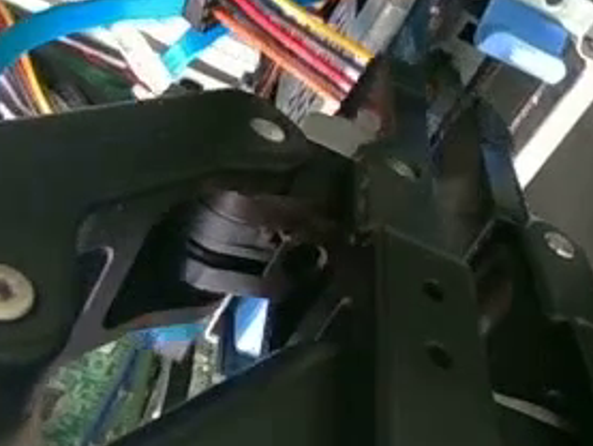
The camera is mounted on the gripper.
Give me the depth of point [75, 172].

8.8 centimetres

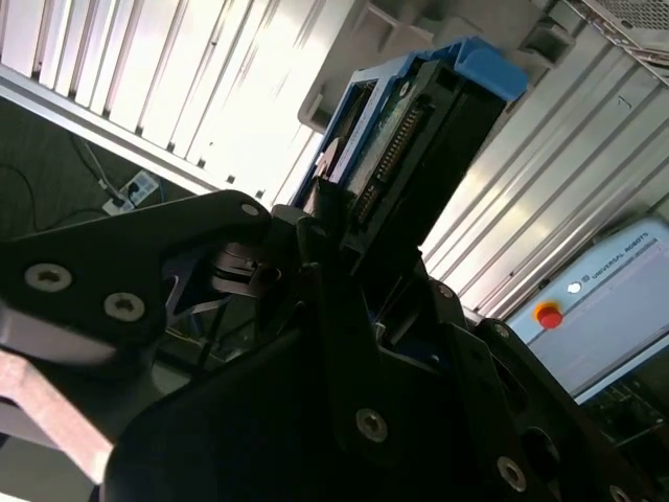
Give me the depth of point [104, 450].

5.9 centimetres

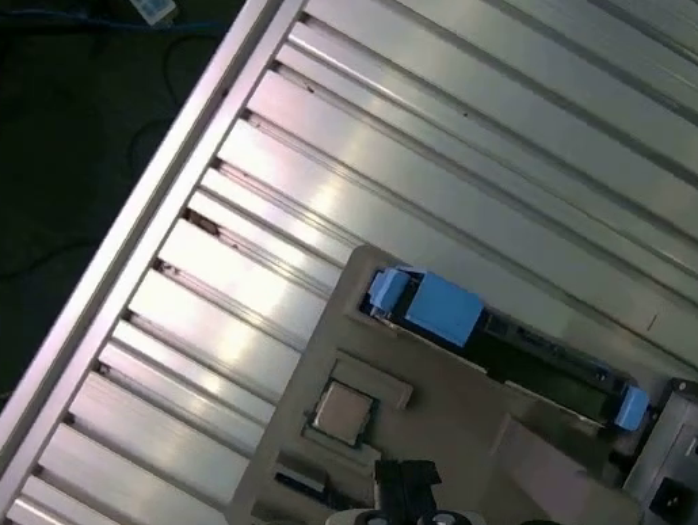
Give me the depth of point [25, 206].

119.9 centimetres

